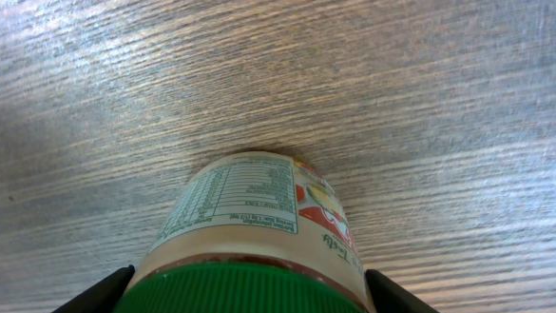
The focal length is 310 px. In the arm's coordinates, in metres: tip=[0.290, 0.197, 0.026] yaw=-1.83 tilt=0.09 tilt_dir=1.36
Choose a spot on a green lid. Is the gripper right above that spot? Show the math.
Green lid: at (212, 303)
Going straight down, the gripper lands at: (256, 216)
Gap right in the image: about -0.003 m
Gap up in the image: about 0.027 m (measured in the arm's xy plane; from this camera angle, the point appears below the landing spot)
Image right, in the arm's axes = (cos(yaw), sin(yaw)) = (cos(-1.83), sin(-1.83)) = (-0.256, -0.967)
Image up, in the arm's axes = (-sin(yaw), cos(yaw)) = (0.967, -0.256)
Move = gap right * image right + gap up * image up = -0.003 * (-0.256, -0.967) + 0.027 * (0.967, -0.256) = (0.027, -0.004) m
Goal = tip + move = (0.290, 0.197) + (0.027, -0.004) = (0.317, 0.193) m
Length of the move = sqrt(0.027^2 + (-0.004)^2) = 0.027 m
Lined up (within 0.02 m)? 0.027 >= 0.02, so no
